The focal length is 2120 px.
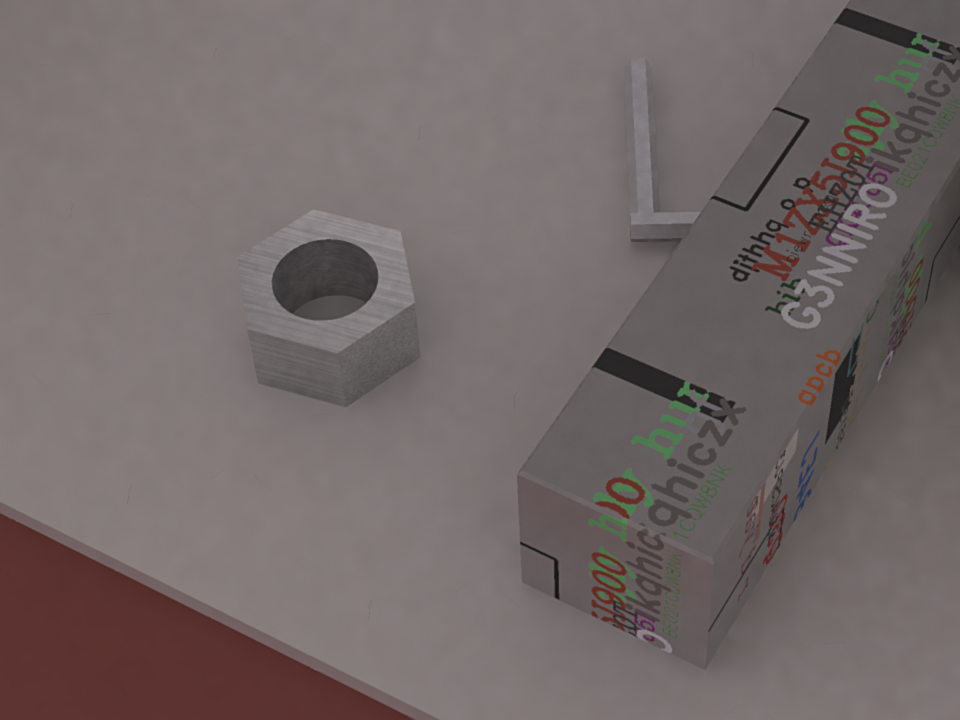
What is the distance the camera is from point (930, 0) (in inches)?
19.90

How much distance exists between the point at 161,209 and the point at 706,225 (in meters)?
0.146

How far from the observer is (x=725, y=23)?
1.851ft

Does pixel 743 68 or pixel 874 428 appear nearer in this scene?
pixel 874 428

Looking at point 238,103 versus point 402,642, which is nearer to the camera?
point 402,642

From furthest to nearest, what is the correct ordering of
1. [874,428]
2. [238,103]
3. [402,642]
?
1. [238,103]
2. [874,428]
3. [402,642]

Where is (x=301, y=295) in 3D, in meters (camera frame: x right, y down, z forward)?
(-0.043, -0.015, 0.507)

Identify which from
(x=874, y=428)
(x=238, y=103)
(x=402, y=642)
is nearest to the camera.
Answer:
(x=402, y=642)

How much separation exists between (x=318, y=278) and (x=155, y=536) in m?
0.076

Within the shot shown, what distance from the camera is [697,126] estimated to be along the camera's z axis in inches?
21.30

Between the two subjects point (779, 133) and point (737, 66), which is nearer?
point (779, 133)

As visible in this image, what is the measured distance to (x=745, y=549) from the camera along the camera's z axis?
431mm

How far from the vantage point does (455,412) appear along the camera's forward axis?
1.600ft

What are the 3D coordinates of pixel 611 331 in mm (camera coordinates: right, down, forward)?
(31, -7, 501)

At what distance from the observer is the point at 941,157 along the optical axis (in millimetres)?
474

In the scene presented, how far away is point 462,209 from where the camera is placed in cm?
52.7

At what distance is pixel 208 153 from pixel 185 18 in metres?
0.052

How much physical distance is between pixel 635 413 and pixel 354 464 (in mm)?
77

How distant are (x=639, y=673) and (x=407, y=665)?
49 millimetres

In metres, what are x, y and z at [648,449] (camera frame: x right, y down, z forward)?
(0.034, 0.018, 0.427)

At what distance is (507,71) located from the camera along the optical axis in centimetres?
55.6

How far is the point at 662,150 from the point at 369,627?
155mm

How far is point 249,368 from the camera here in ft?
1.634
